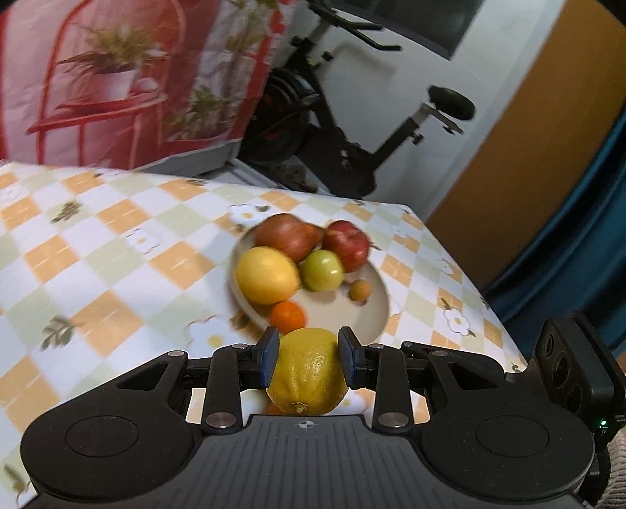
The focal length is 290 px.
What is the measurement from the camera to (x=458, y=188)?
0.79 metres

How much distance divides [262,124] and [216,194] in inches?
40.11

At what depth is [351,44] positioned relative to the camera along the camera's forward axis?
1157mm

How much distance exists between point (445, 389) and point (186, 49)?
3.235ft

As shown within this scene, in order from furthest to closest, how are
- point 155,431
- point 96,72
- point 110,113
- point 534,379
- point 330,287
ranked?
1. point 110,113
2. point 96,72
3. point 330,287
4. point 534,379
5. point 155,431

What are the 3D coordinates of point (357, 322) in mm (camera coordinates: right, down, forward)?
(59, 67, 336)

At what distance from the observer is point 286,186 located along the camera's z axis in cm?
143.0

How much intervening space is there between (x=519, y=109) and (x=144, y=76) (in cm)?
106.2

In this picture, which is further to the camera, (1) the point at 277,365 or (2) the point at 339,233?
(2) the point at 339,233

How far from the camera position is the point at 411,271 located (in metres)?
0.47

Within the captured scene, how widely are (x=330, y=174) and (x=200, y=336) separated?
116.1cm

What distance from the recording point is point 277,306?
0.897ft

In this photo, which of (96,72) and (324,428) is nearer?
(324,428)

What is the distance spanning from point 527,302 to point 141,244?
0.97m

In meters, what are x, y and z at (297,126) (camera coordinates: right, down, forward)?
(-0.041, -0.623, 1.214)

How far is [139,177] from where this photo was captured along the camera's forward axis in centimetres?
37.2

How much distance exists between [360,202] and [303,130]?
2.619ft

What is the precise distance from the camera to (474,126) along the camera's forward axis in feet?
3.64

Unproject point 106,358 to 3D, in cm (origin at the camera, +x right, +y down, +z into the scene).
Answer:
(-16.9, 7.8, 19.6)

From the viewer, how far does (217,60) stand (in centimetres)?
78.8

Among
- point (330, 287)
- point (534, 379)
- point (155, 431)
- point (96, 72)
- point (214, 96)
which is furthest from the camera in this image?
point (214, 96)

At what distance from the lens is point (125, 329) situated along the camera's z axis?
0.729 ft

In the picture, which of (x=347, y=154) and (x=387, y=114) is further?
(x=387, y=114)
